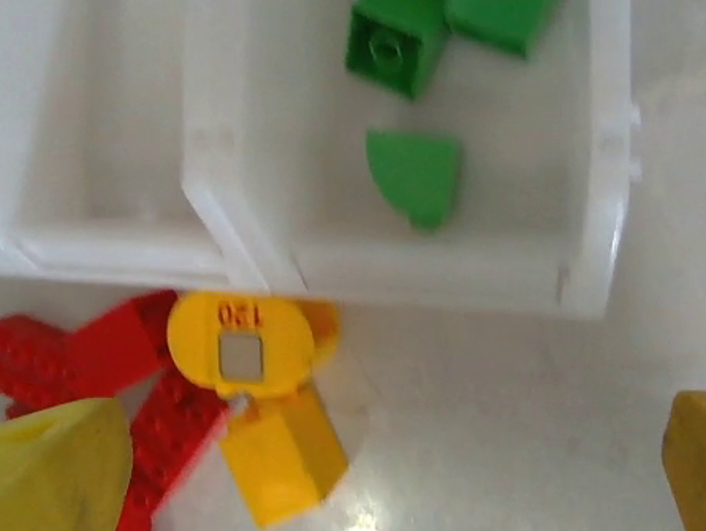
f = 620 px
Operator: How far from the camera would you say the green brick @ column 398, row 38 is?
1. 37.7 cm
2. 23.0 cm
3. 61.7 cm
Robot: 2
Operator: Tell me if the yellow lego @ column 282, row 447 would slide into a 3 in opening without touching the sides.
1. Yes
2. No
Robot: 1
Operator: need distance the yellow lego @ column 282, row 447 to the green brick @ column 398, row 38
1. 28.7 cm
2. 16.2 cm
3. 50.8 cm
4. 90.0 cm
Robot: 2
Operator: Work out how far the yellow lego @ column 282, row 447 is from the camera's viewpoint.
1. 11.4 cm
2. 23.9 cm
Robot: 2
